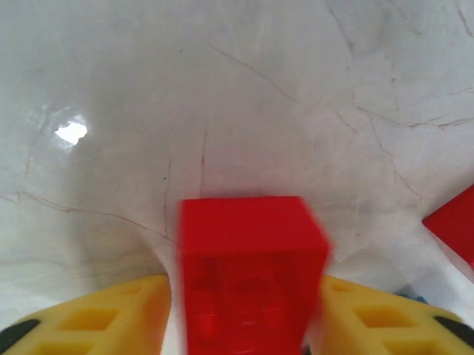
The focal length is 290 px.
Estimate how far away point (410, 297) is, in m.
0.112
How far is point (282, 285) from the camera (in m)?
0.068
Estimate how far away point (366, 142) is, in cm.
7.6
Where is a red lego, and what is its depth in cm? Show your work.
Pixel: (254, 251)
Edge pixels: (182, 275), (321, 275)
Size in the image = 321 − 182 = 139 px
Physical size ≈ 3.2 cm
Distance = focal length × physical size ÷ size in the image = 290 × 3.2 ÷ 139 = 6.7 cm
